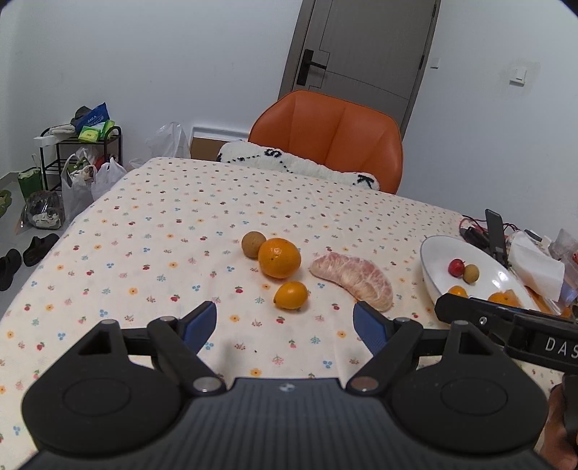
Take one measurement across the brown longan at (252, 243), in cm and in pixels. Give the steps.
True size ≈ 2.7 cm
Opposite edges: (246, 256), (258, 231)
Apparent size = √((258 − 246)² + (256 − 231)²) = 28 px
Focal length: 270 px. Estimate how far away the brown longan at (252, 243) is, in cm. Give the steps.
Depth = focal length × true size / apparent size = 270 × 2.7 / 28 = 26.0 cm
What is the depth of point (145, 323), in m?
0.177
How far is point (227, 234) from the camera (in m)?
0.295
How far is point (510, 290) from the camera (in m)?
0.280
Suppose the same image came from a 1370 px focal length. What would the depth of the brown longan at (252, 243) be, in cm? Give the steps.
Depth = focal length × true size / apparent size = 1370 × 2.7 / 28 = 132.1 cm
